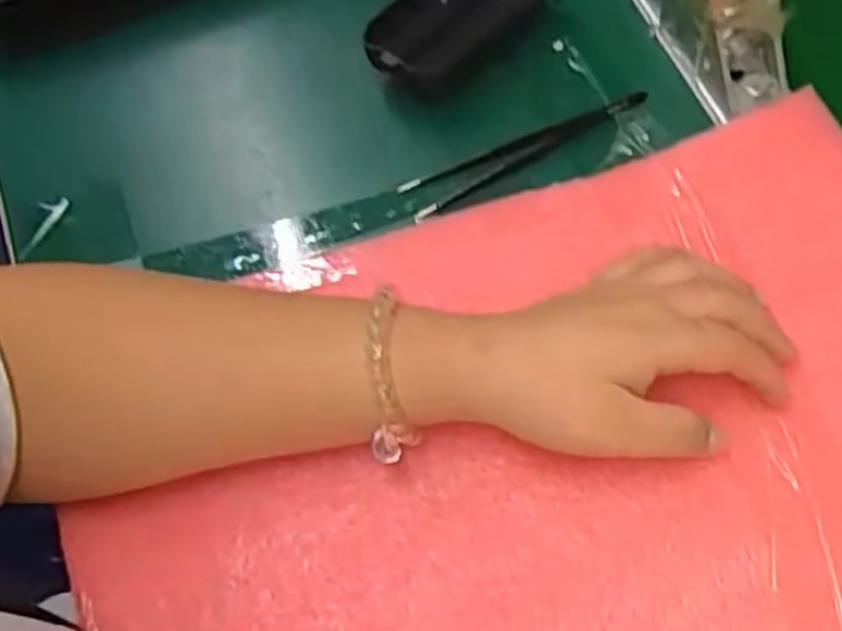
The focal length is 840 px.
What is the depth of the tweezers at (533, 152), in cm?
42.0
